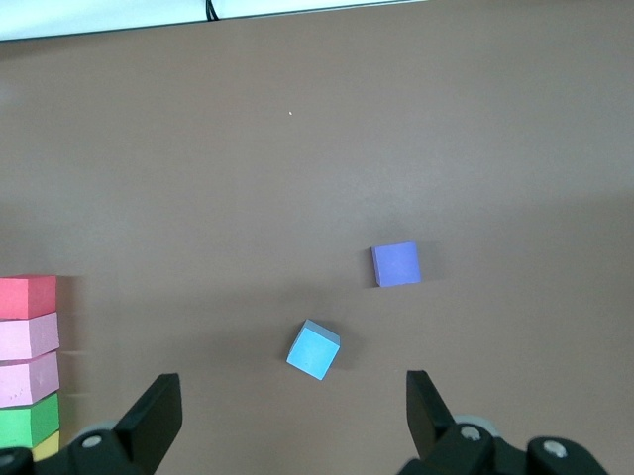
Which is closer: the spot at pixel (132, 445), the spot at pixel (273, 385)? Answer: spot at pixel (132, 445)
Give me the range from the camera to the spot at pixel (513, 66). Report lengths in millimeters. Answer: 611
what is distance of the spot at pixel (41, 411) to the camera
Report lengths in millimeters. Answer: 600
